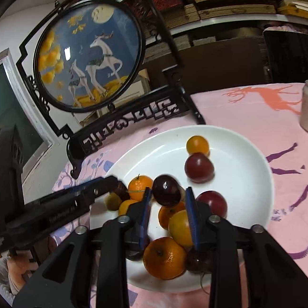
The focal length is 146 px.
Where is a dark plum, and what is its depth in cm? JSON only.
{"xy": [167, 190], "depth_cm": 12.4}
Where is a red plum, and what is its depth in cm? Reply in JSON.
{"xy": [198, 168], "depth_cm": 18.1}
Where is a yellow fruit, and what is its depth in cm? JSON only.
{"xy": [179, 228], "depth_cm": 11.4}
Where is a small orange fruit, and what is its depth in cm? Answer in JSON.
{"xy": [197, 145], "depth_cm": 21.4}
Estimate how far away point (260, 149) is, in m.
0.201
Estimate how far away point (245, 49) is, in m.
0.643
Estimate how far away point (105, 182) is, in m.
0.155
